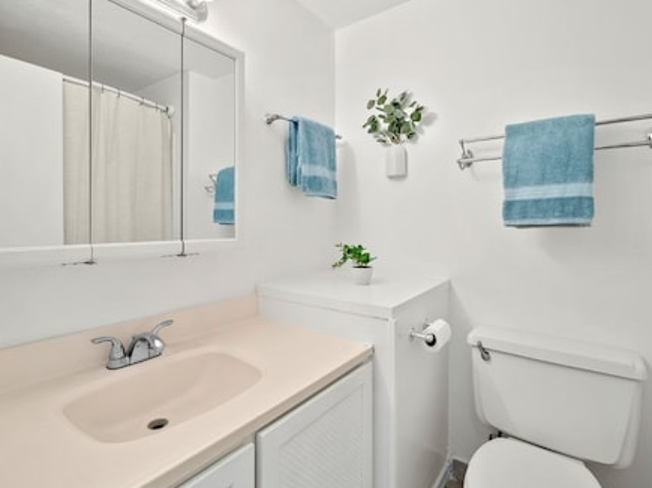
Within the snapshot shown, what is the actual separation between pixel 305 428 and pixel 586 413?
102 cm

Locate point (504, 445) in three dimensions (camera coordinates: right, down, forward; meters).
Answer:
(0.63, 0.71, 1.27)

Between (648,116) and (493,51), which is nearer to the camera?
(648,116)

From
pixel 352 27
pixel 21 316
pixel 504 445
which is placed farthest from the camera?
pixel 352 27

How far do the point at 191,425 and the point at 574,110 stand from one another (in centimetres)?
170

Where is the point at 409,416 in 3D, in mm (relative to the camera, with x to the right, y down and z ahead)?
(299, 616, 1265)

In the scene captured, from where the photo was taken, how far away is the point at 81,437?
2.23 ft

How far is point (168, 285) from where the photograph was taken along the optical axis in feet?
3.79

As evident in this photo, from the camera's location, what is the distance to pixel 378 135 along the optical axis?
1784mm

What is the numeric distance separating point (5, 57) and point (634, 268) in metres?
2.04

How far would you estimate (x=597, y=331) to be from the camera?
1.36 metres

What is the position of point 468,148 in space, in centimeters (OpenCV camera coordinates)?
(66, -45, 158)

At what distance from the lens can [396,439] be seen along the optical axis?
1167 mm

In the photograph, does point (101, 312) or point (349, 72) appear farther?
point (349, 72)

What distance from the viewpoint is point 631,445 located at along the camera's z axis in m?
1.19

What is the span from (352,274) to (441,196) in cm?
58

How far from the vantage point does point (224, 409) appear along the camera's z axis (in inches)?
30.8

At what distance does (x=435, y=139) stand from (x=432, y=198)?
288 millimetres

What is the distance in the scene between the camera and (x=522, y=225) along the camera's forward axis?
133cm

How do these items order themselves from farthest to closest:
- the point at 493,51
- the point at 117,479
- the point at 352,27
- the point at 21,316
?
1. the point at 352,27
2. the point at 493,51
3. the point at 21,316
4. the point at 117,479

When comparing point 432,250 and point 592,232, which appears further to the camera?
point 432,250

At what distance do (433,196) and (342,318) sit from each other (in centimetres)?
83

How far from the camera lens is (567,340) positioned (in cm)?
139
